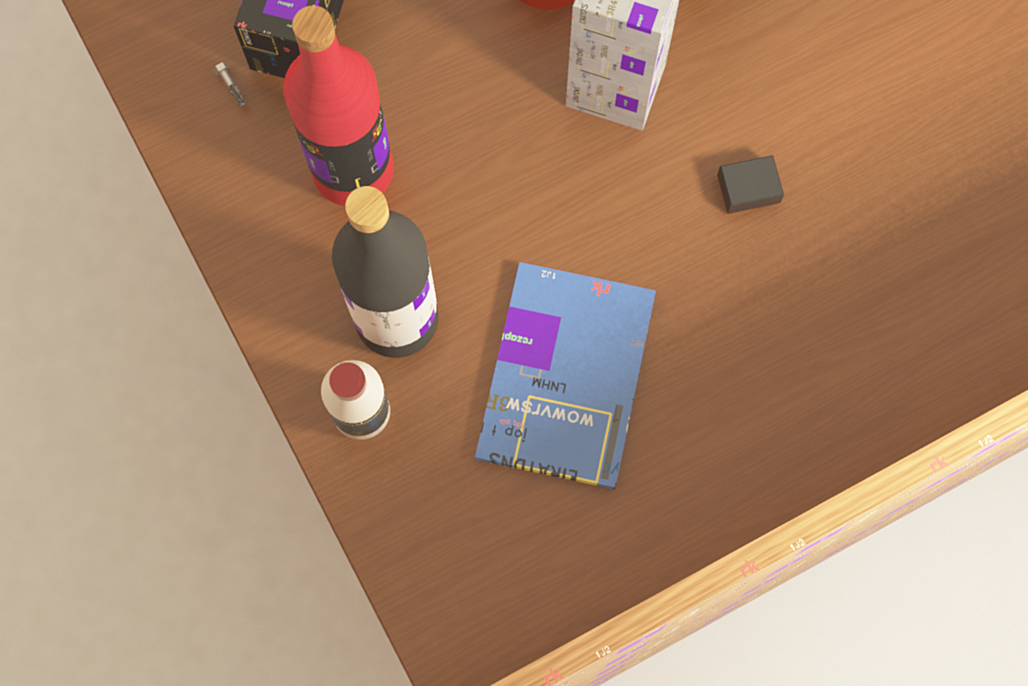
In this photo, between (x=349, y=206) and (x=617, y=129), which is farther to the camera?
(x=617, y=129)

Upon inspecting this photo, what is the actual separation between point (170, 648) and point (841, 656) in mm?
835

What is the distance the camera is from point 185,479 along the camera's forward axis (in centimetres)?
205.9

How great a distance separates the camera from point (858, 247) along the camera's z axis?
1475 millimetres

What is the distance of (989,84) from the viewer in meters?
1.516

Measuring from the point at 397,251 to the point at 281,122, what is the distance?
328mm

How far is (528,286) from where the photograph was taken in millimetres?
1454

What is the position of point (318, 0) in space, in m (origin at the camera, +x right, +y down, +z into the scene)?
(-0.175, -0.307, 1.440)

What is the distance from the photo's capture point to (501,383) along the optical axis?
1.431 meters

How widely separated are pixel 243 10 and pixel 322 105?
204mm

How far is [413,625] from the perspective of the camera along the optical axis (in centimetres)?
138.9

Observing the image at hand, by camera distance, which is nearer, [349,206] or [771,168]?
[349,206]

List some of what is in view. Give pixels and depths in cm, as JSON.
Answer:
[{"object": "bottle", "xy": [356, 399], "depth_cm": 133.3}, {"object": "bolt", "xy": [230, 83], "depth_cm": 150.7}]

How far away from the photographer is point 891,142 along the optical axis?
150.1 centimetres

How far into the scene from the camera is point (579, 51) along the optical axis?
4.550 ft

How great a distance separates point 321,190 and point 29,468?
796mm

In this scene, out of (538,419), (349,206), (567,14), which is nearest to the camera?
(349,206)

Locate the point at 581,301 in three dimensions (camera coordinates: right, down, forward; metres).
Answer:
(0.060, -0.037, 1.450)
